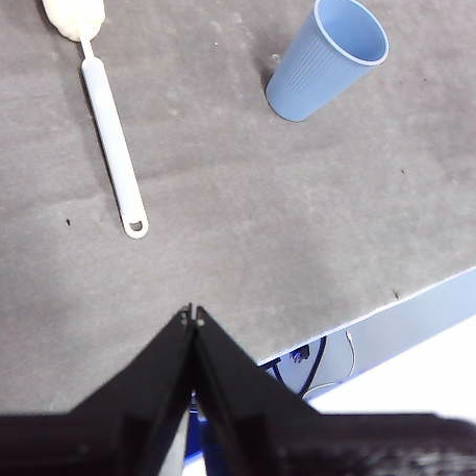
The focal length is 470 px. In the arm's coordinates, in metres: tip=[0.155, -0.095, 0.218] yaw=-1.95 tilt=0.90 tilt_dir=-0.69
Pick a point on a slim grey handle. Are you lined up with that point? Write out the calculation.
Slim grey handle: pixel (110, 139)
Going straight down, the gripper lands at: (73, 412)
Error right in the image ≈ 0.003 m
Error up in the image ≈ 0.208 m
Image right, in the arm's axes = (cos(yaw), sin(yaw)) = (cos(-1.95), sin(-1.95)) = (-0.370, -0.929)
Image up, in the arm's axes = (-sin(yaw), cos(yaw)) = (0.929, -0.370)
Move = error right × image right + error up × image up = 0.003 × (-0.370, -0.929) + 0.208 × (0.929, -0.370) = (0.192, -0.080) m
New position = tip + move = (0.155, -0.095) + (0.192, -0.080) = (0.347, -0.175) m
Distance to move = √(0.192² + (-0.080)²) = 0.208 m
Lined up (within 0.02 m)? 0.208 ≥ 0.02, so no
